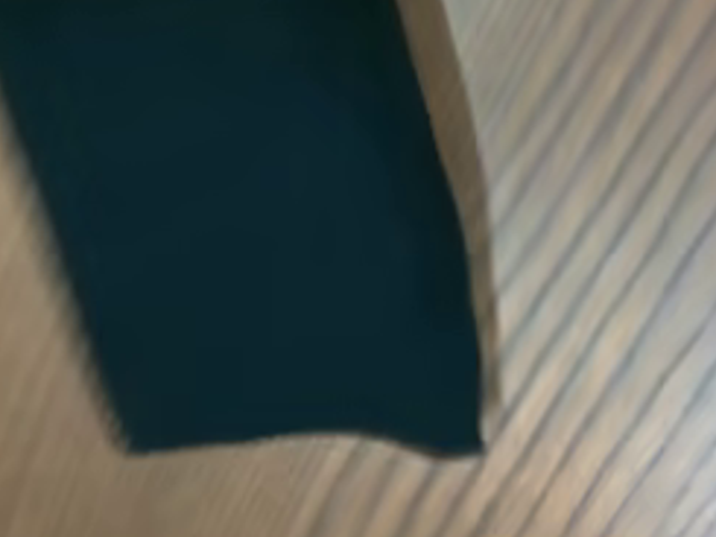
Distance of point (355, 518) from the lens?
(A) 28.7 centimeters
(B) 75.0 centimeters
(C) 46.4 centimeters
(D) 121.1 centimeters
(A)
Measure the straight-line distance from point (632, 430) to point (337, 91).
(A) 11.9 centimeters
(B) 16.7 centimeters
(A)
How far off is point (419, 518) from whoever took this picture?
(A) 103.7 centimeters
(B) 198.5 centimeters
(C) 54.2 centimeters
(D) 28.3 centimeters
(D)
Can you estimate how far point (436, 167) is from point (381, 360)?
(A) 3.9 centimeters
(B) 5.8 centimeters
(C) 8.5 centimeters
(B)
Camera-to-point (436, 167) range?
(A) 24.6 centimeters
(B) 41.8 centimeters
(A)
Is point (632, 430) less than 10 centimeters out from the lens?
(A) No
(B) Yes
(A)
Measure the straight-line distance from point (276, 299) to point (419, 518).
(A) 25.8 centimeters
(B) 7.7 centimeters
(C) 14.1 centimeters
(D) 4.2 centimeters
(B)
